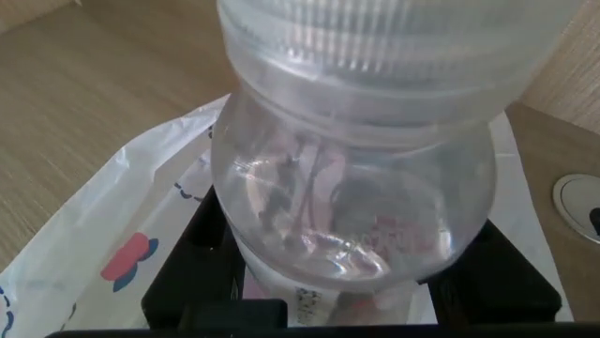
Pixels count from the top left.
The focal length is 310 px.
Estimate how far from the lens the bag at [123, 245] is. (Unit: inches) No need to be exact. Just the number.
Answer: 6
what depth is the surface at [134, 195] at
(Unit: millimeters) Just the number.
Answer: 170
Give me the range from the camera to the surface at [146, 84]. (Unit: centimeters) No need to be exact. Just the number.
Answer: 30
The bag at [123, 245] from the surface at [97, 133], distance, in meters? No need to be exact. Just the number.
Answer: 0.15
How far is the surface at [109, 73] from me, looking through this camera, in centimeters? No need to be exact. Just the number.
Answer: 31
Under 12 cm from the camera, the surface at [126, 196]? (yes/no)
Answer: no
